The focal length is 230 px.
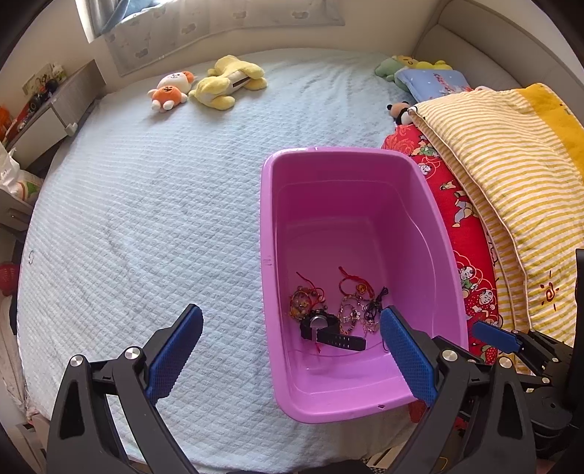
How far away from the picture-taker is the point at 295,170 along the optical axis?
341mm

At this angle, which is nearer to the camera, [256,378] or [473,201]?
[473,201]

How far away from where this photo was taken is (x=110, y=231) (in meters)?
0.442

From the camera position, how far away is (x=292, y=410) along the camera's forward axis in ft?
0.596

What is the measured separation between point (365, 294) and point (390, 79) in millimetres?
927

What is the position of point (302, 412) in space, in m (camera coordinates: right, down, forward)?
(0.011, 0.179, 0.181)

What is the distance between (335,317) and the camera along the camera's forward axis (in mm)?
372

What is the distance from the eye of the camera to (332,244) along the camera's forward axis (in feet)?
1.498

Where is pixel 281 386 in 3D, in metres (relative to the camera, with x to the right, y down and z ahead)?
(-0.011, 0.151, 0.193)

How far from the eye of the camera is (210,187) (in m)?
0.500

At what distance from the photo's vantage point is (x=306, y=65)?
76.3 cm

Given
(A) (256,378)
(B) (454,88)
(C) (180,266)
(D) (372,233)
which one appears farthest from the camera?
(B) (454,88)

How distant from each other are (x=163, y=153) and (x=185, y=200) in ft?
0.671

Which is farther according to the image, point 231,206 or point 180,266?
point 231,206

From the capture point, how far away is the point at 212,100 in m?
0.597

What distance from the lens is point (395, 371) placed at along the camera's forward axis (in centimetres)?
28.0

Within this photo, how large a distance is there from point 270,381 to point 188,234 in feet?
1.109

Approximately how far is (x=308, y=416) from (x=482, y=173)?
36.5cm

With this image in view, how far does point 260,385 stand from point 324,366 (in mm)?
121

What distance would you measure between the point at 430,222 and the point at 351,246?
188mm

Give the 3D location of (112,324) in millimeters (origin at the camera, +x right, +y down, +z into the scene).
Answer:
(-397, 190, 357)

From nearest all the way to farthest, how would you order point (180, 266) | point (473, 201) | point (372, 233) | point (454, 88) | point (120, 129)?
1. point (473, 201)
2. point (180, 266)
3. point (372, 233)
4. point (454, 88)
5. point (120, 129)

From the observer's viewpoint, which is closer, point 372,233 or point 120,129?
point 372,233
